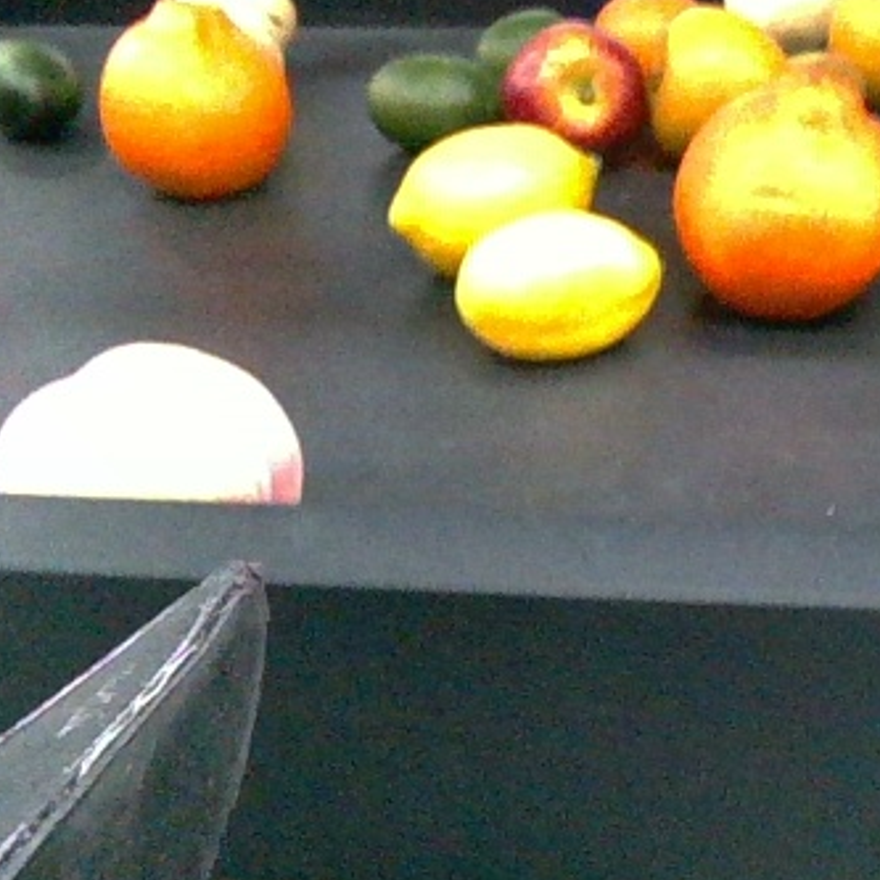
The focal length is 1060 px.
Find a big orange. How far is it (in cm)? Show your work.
Location: (786, 199)
Edge pixels: (704, 287), (874, 117)
Apparent span = sqrt((874 - 704)^2 + (287 - 117)^2) = 240 px
Physical span: about 9.6 cm
Distance from the camera = focal length * physical span / apparent span = 1060 * 9.6 / 240 = 42.4 cm
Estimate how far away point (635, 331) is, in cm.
42.8
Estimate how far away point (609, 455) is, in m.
0.360
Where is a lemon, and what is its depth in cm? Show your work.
Location: (561, 284)
Edge pixels: (455, 286), (661, 286)
Apparent span = 661 - 455 = 206 px
Physical span: about 8.1 cm
Distance from the camera = focal length * physical span / apparent span = 1060 * 8.1 / 206 = 41.7 cm
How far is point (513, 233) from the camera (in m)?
0.409
